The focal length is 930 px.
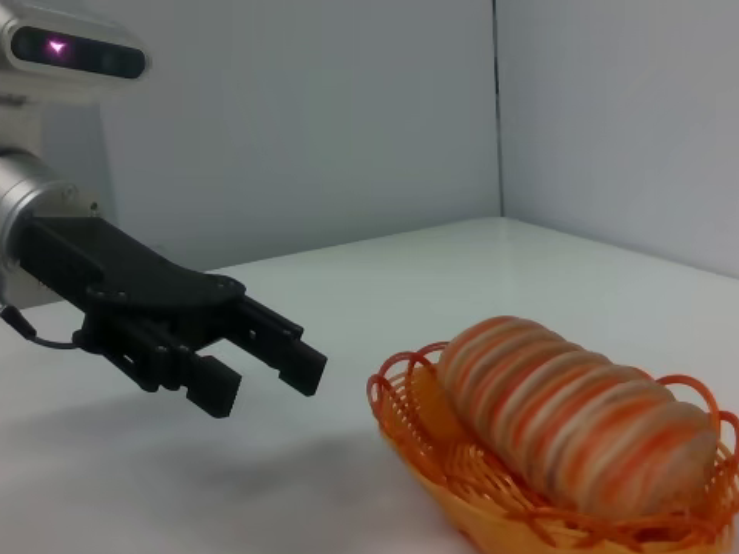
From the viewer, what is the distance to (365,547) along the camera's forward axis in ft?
1.345

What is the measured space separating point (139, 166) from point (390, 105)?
0.872ft

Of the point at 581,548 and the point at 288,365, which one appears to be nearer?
the point at 581,548

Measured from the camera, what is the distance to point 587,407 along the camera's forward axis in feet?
1.238

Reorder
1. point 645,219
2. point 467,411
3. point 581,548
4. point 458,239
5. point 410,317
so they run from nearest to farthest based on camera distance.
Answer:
1. point 581,548
2. point 467,411
3. point 410,317
4. point 645,219
5. point 458,239

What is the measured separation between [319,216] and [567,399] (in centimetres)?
60.9

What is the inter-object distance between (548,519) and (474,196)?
2.309ft

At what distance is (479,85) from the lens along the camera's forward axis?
1.003 meters

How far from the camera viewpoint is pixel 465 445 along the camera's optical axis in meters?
0.433

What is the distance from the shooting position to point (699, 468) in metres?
0.361

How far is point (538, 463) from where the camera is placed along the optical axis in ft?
1.254

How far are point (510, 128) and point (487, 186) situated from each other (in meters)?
0.073

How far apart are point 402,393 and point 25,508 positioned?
19.7cm

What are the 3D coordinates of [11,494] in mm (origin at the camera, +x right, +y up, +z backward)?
(-185, -113, -484)

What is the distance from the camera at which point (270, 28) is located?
898 millimetres

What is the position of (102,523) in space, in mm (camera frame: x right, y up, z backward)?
(-128, -118, -449)

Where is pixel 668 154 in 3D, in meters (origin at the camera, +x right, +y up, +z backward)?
(0.245, 0.101, -0.777)

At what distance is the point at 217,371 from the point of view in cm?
38.9

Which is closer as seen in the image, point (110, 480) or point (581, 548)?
point (581, 548)

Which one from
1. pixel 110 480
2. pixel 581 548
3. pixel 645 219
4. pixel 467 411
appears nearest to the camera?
pixel 581 548

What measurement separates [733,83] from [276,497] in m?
0.463

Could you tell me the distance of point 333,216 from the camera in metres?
0.975

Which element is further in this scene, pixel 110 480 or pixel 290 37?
pixel 290 37
